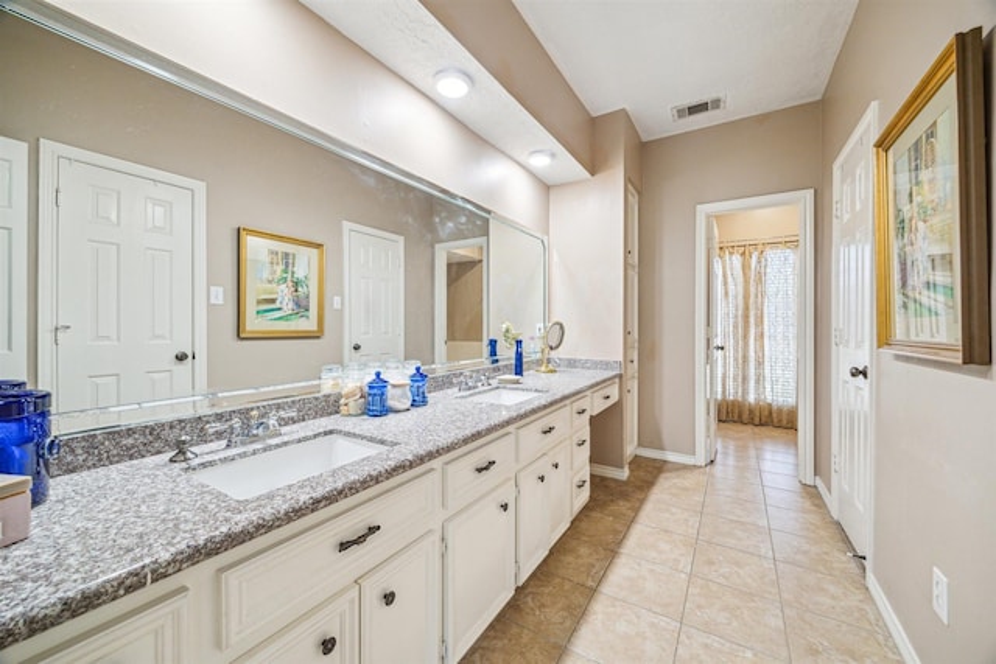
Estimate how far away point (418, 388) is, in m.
1.71
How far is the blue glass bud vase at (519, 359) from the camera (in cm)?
264.3
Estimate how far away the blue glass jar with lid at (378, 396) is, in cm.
149.6
